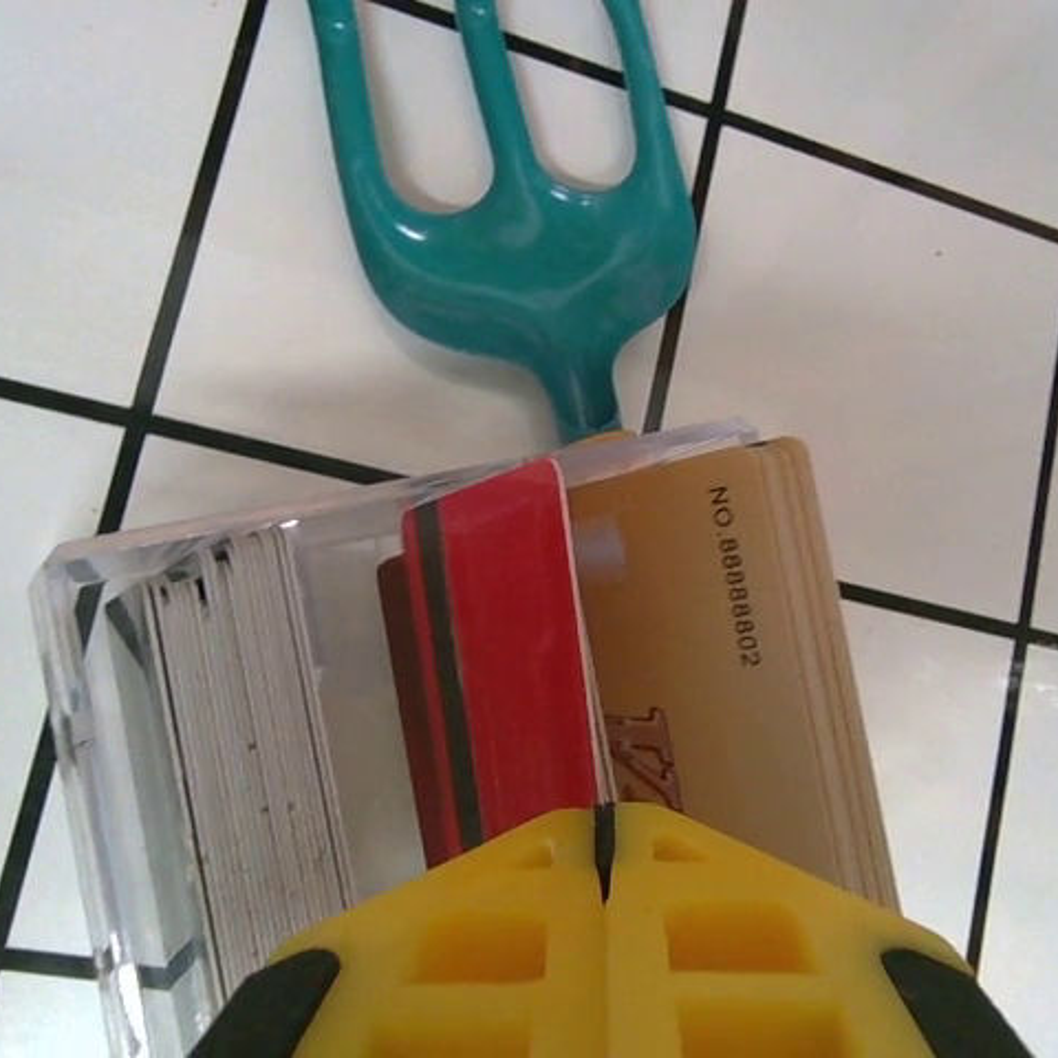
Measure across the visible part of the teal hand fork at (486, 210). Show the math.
Physical size ≈ 7.2 cm
Opposite edges: (355, 240), (680, 167)
Size in the image = √((680 - 355)² + (240 - 167)²) = 333 px
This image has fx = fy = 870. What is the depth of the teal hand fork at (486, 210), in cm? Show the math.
Depth = focal length × physical size / size in the image = 870 × 7.2 / 333 = 18.8 cm
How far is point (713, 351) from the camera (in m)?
0.194
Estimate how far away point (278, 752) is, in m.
0.114
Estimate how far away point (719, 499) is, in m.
0.118
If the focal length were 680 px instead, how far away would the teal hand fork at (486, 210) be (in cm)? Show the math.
Depth = focal length × physical size / size in the image = 680 × 7.2 / 333 = 14.7 cm
